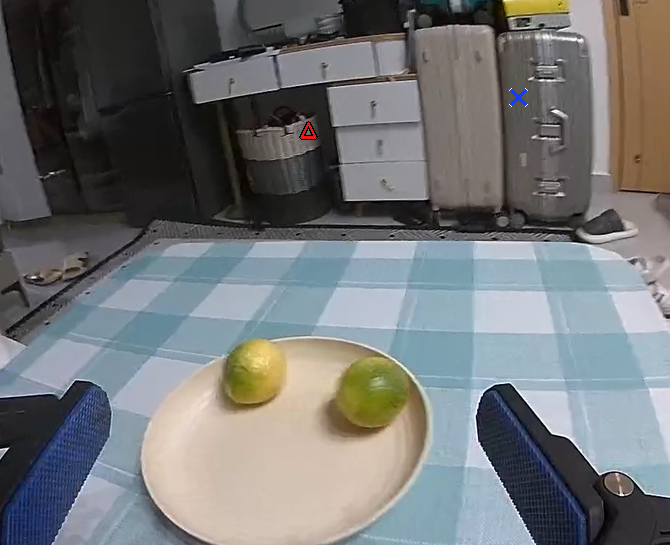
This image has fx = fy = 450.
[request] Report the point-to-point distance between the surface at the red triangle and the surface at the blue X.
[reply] 0.91 m
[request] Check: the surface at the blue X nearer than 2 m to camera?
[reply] yep
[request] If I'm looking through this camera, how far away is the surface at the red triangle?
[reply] 1.90 m
